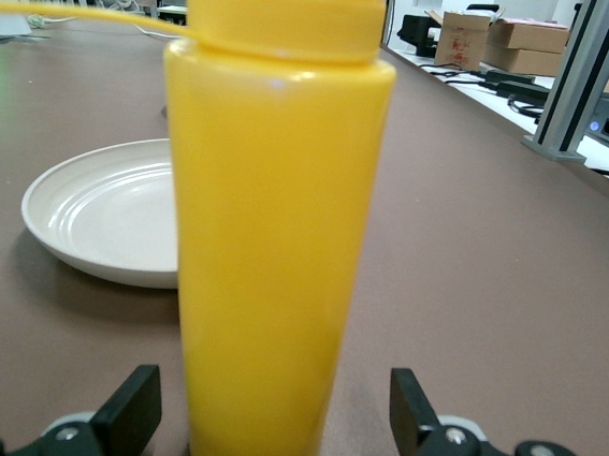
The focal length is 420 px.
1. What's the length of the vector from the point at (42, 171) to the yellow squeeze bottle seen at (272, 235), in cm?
Around 34.1 cm.
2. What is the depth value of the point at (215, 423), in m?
Around 0.114 m.
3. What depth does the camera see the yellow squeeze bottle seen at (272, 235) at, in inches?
Around 3.3 in.
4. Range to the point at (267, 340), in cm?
Around 9.7 cm.
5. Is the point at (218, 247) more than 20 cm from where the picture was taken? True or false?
False.
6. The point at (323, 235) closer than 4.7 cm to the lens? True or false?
False.
